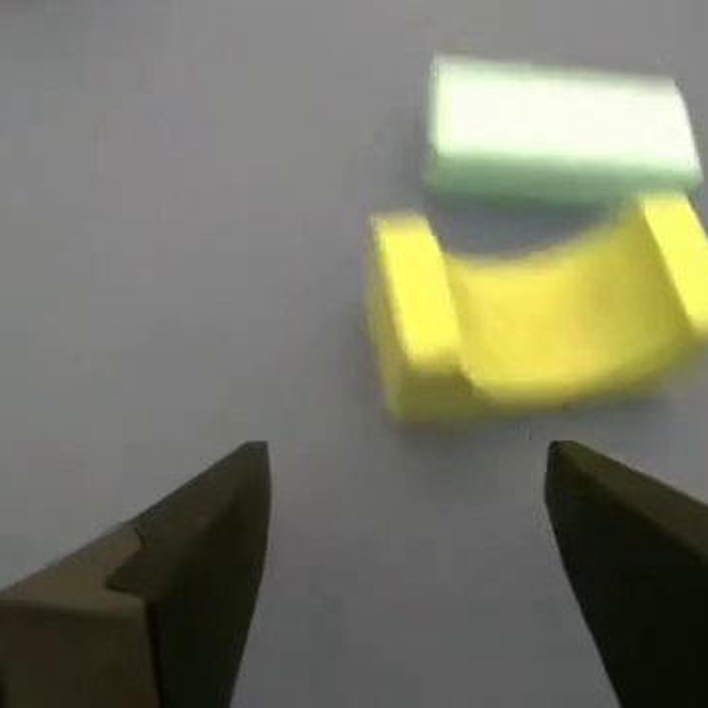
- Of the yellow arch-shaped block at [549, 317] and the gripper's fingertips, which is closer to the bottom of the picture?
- the gripper's fingertips
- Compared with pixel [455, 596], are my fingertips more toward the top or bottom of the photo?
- top
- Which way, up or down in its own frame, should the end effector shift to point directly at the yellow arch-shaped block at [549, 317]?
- up
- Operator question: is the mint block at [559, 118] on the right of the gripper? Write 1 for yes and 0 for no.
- 1
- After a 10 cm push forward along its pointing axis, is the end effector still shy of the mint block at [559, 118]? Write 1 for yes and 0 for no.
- 0
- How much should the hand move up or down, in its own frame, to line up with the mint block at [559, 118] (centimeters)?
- 5.6 cm up
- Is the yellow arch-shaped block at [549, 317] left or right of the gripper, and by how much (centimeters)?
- 2.8 cm right
